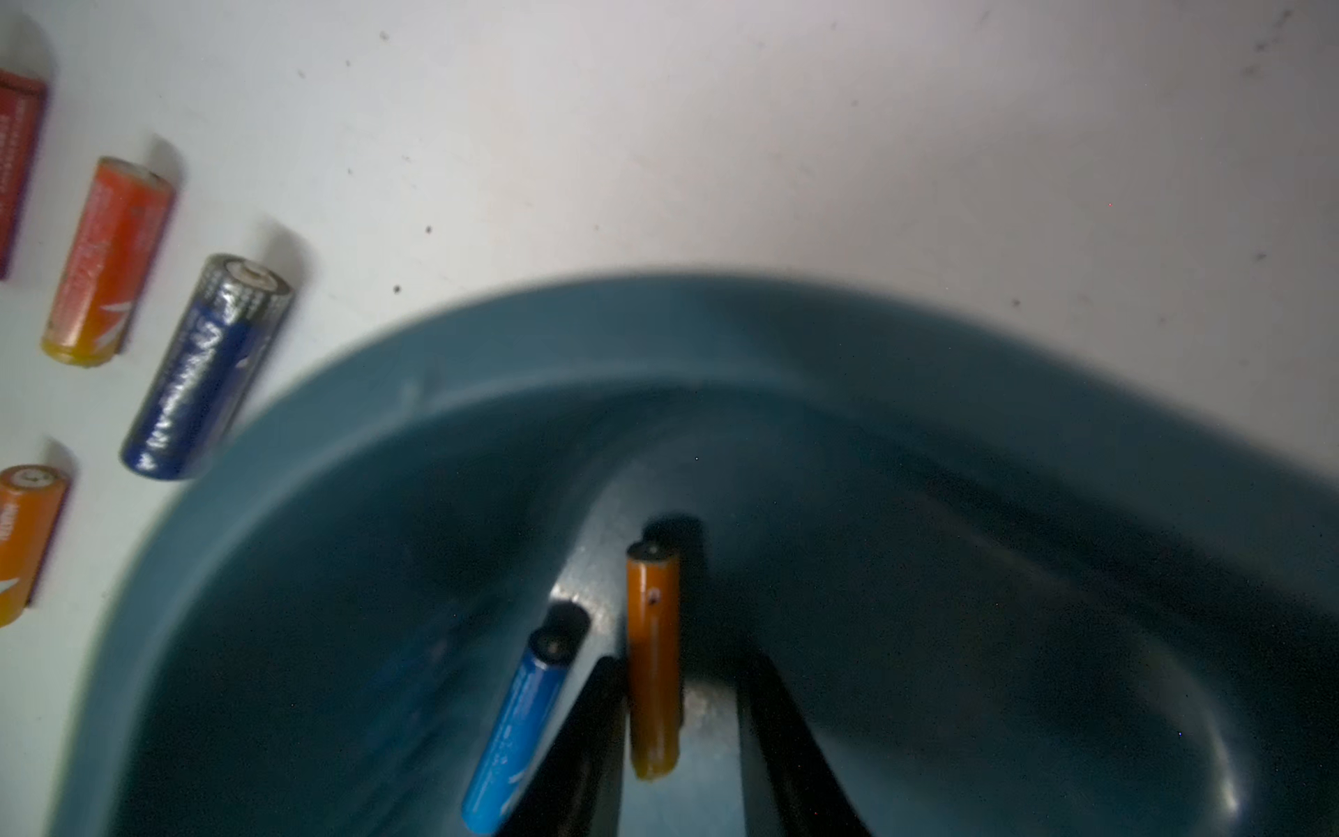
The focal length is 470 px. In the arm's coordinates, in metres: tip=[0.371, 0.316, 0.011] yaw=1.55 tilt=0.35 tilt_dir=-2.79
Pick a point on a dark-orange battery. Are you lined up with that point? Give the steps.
Dark-orange battery: pixel (653, 653)
Where the gripper would land: (672, 685)
Gap right in the image ≈ -0.002 m
Gap up in the image ≈ 0.012 m
Image right, in the arm's axes = (cos(yaw), sin(yaw)) = (cos(1.55), sin(1.55)) = (0.021, 1.000)
Image up, in the arm's axes = (-sin(yaw), cos(yaw)) = (-1.000, 0.021)
Move = gap right * image right + gap up * image up = -0.002 * (0.021, 1.000) + 0.012 * (-1.000, 0.021) = (-0.012, -0.002) m
Goal = tip + move = (0.371, 0.316) + (-0.012, -0.002) = (0.359, 0.314) m
Distance to move = sqrt((-0.012)^2 + (-0.002)^2) = 0.012 m
Lined up (within 0.02 m)? 0.012 < 0.02, so yes
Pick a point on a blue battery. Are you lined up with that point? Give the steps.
Blue battery: pixel (517, 731)
Where the gripper would land: (672, 685)
Gap right in the image ≈ -0.030 m
Gap up in the image ≈ -0.008 m
Image right, in the arm's axes = (cos(yaw), sin(yaw)) = (cos(1.55), sin(1.55)) = (0.021, 1.000)
Image up, in the arm's axes = (-sin(yaw), cos(yaw)) = (-1.000, 0.021)
Move = gap right * image right + gap up * image up = -0.030 * (0.021, 1.000) + (-0.008) * (-1.000, 0.021) = (0.007, -0.030) m
Goal = tip + move = (0.371, 0.316) + (0.007, -0.030) = (0.378, 0.286) m
Distance to move = sqrt(0.007^2 + (-0.030)^2) = 0.031 m
Lined up (within 0.02 m)? 0.031 >= 0.02, so no
